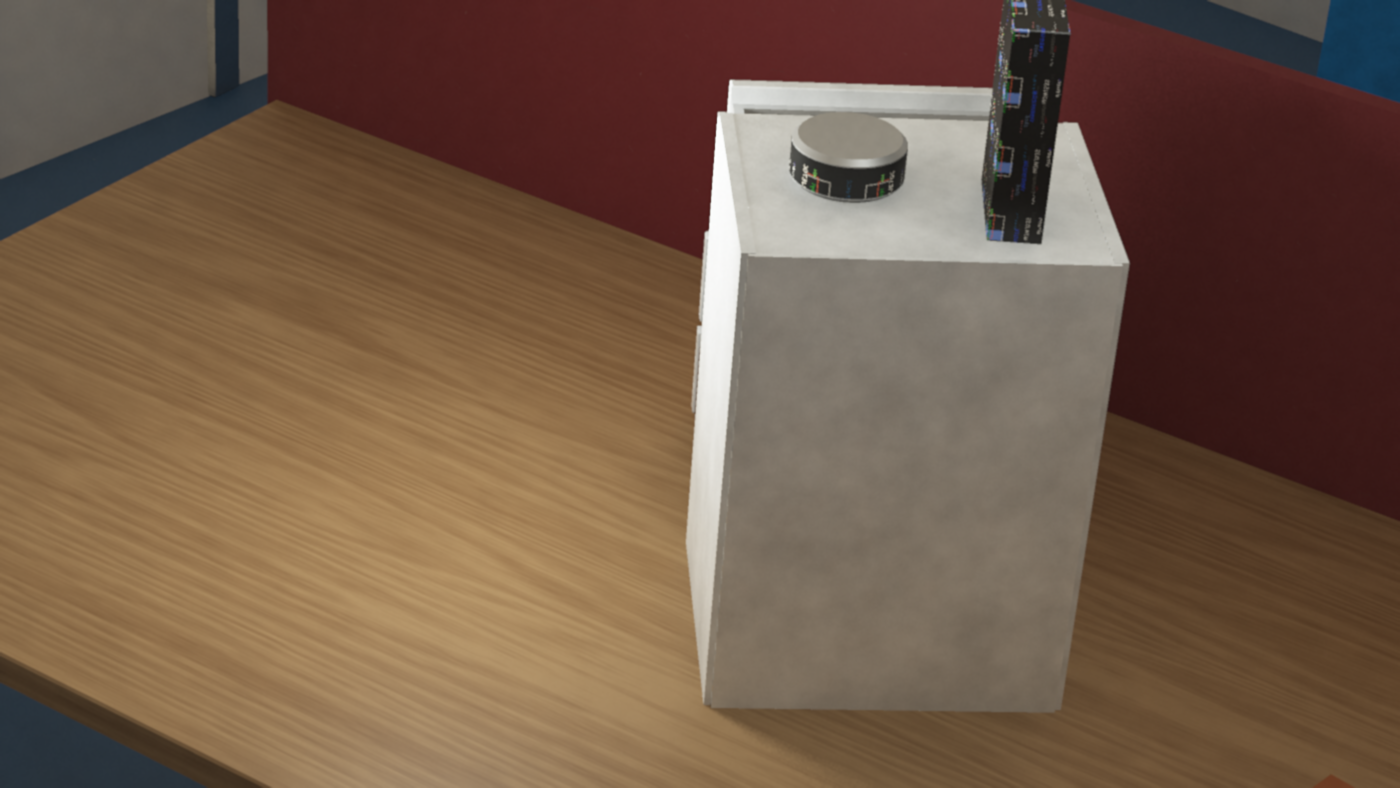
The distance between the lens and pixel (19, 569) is 2.5 m.
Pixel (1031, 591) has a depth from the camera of 2.4 m.
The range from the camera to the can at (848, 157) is 2.3 m.
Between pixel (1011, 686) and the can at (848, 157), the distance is 0.4 m.
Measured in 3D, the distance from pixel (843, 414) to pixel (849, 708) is 0.3 m.
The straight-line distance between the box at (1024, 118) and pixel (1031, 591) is 0.4 m.
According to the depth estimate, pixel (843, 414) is 2.3 m from the camera.
